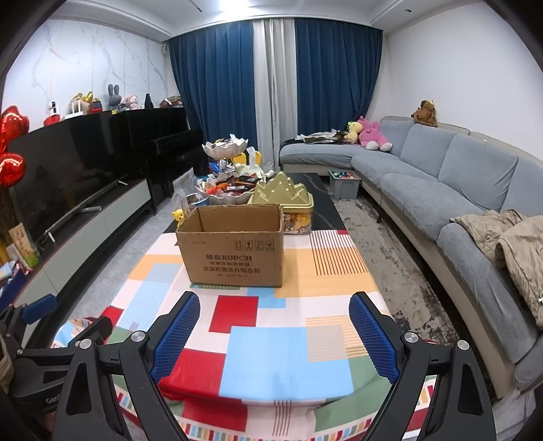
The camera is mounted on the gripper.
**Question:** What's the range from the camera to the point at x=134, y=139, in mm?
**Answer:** ~1575 millimeters.

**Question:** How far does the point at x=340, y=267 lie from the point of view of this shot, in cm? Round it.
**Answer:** ~54 centimeters.

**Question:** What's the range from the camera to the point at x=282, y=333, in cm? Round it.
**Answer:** ~38 centimeters.

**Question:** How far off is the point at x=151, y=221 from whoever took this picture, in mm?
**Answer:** ~1771 millimeters.

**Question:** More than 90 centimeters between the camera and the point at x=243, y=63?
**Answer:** Yes.

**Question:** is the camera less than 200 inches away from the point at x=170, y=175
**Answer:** Yes.

